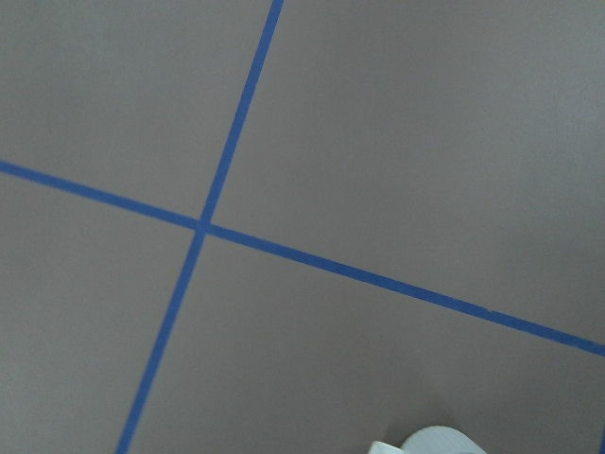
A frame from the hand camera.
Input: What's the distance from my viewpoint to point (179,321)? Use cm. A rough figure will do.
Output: 38 cm
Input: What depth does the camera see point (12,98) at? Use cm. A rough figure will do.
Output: 40 cm
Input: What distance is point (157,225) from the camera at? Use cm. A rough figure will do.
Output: 39 cm
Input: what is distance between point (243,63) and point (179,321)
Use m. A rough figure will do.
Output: 0.24 m
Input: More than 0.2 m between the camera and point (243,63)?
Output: Yes
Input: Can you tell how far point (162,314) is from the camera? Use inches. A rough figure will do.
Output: 15 in
